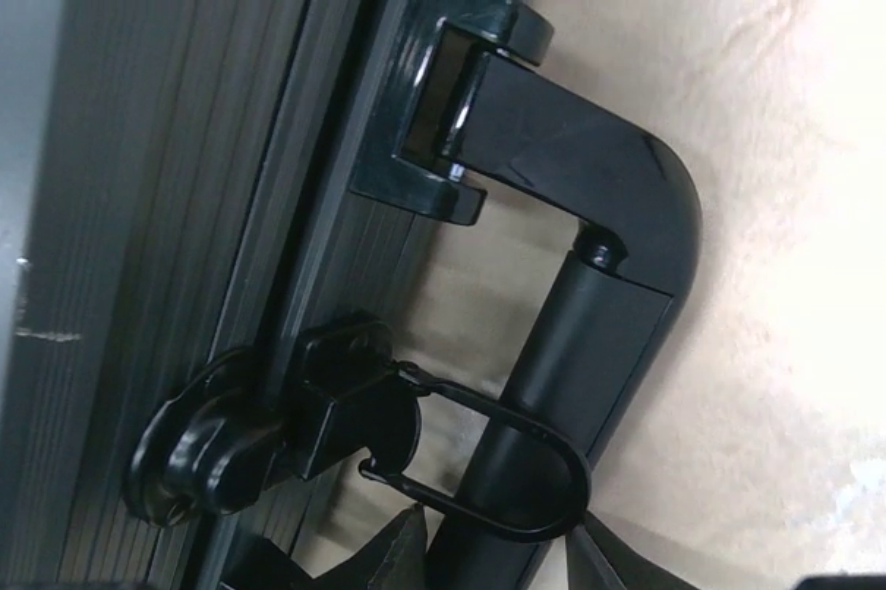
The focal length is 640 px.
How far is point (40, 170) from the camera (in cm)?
6.9
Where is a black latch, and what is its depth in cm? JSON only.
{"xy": [224, 447], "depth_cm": 10.1}
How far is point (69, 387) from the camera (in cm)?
8.2
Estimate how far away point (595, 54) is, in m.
0.133
